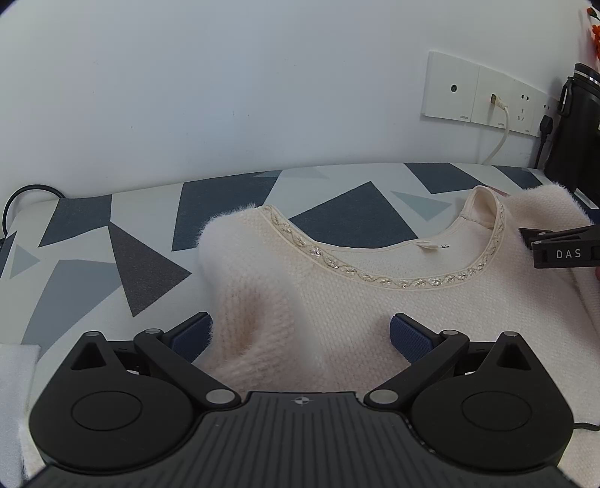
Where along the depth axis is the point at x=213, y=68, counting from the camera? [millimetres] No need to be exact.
The point at x=213, y=68 has a depth from the camera of 225 mm.
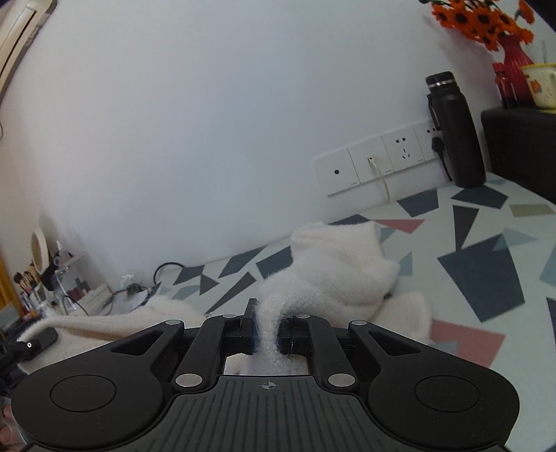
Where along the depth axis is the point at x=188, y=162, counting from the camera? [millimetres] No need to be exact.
The point at x=188, y=162 has a depth from the camera of 661 mm.
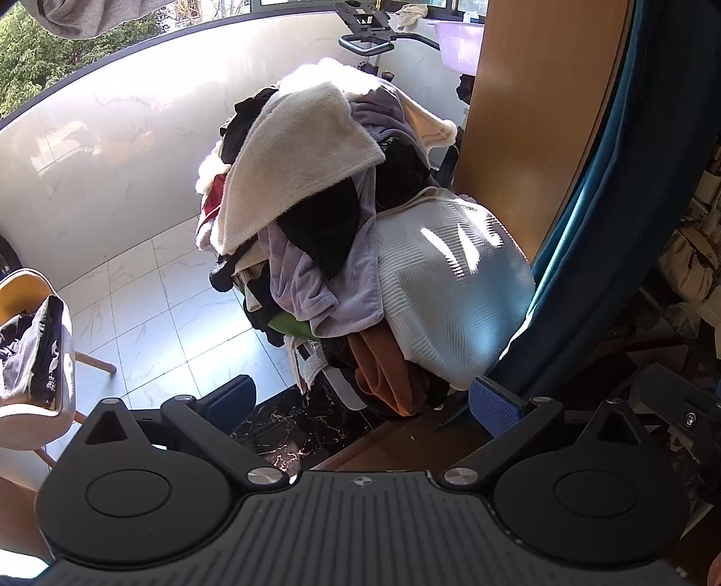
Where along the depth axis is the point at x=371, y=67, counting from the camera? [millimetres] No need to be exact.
The point at x=371, y=67 has a depth from the camera of 1180 mm.
